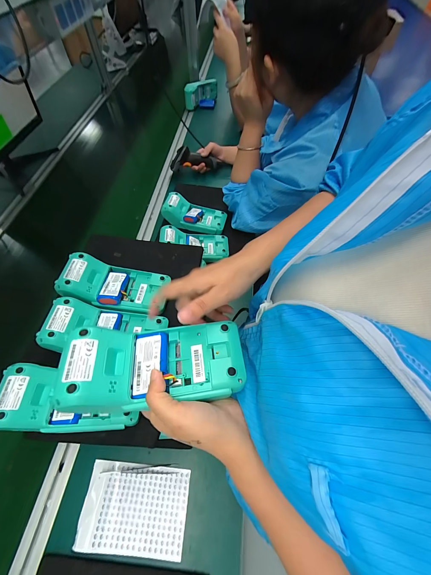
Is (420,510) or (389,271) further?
(389,271)

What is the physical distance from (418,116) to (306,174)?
279 millimetres

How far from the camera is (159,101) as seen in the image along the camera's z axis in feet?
4.92

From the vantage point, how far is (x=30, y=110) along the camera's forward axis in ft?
2.81

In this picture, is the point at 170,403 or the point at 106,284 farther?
the point at 106,284

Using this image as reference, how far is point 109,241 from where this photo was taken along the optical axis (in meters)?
0.51

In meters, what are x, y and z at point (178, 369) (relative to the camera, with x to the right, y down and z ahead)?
(-0.040, 0.089, 0.264)

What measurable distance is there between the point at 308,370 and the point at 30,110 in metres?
1.20

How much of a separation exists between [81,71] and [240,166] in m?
1.15

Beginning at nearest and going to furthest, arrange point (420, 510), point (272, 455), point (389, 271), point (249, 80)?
point (420, 510) → point (389, 271) → point (272, 455) → point (249, 80)

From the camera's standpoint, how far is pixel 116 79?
1.18 meters

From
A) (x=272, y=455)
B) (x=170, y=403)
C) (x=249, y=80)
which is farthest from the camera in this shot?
(x=249, y=80)

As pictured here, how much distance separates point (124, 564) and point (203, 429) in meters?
0.34

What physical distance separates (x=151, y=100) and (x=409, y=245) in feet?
5.79

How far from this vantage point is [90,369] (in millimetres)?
223

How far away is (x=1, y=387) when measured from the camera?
301 mm

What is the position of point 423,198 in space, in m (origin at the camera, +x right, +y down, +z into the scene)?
(0.115, -0.049, 0.135)

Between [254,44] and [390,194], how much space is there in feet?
1.45

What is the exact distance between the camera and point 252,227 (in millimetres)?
628

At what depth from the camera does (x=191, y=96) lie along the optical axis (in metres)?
1.02

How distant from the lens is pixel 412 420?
0.13 m

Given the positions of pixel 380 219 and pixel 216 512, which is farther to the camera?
pixel 216 512

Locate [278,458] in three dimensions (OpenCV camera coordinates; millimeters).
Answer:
(46, 125, 179)
